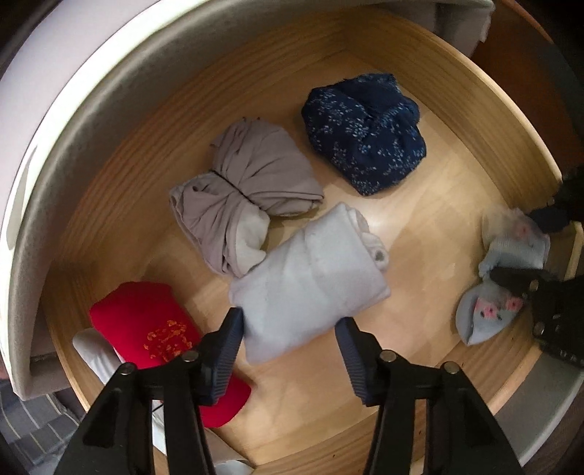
I'd like the distance from the camera to the pale grey rolled garment at 310,278. Round it. 12 centimeters
Report the point-to-point distance between the point at 433,182 and the pale grey rolled garment at 310,278. Round it. 13 centimeters
What's the camera's distance to the point at 342,186? Round it. 16 centimeters
what depth is the point at 369,426 at
Round it. 13 centimeters
closer to camera: the point at 188,172 or the point at 419,392? the point at 419,392
Depth of the point at 178,310 from the viewer? Round it. 15 centimeters
